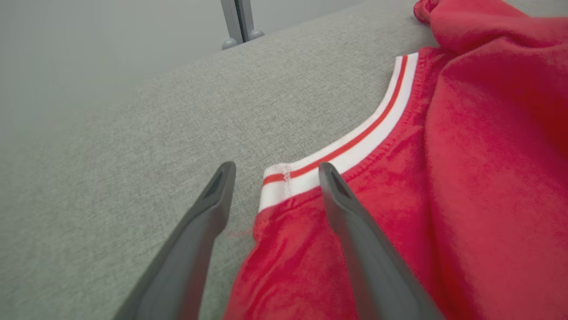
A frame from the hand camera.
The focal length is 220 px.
Of the point at column 122, row 182 and the point at column 167, row 25, which has the smaller depth?
It's the point at column 122, row 182.
At what distance from the camera does the point at column 136, row 28 appear in centimeters?
Roughly 38.9 cm from the viewpoint.
What's the straight distance from the point at column 206, row 90 over to the point at column 136, row 28 in centimeters?
My estimate is 34.2 cm.
Of the two, the point at column 289, row 180 and the point at column 206, row 90, which one is farther back?
The point at column 206, row 90 is further.
Which of the point at column 76, row 138 and the point at column 114, row 168 is at the greater distance from the camera?
I'd go with the point at column 76, row 138.
